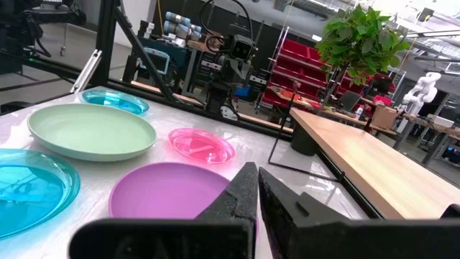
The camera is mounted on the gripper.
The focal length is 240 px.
Q: pointing at the purple plate at (167,190): required horizontal and vertical move
[1] right 10.7 cm, up 14.9 cm [2] left 10.7 cm, down 14.9 cm [3] right 10.7 cm, down 14.9 cm [4] left 10.7 cm, up 14.9 cm
A: [2] left 10.7 cm, down 14.9 cm
Q: Measure the sideways offset of the pink plate at (195,142) from the jaws.
[1] left 9.3 cm [2] right 9.3 cm
A: [1] left 9.3 cm
Q: State the distance between the gripper fingertips and the sage green plate at (91,132).
[1] 22.3 cm [2] 12.2 cm [3] 40.8 cm [4] 6.7 cm
A: [3] 40.8 cm
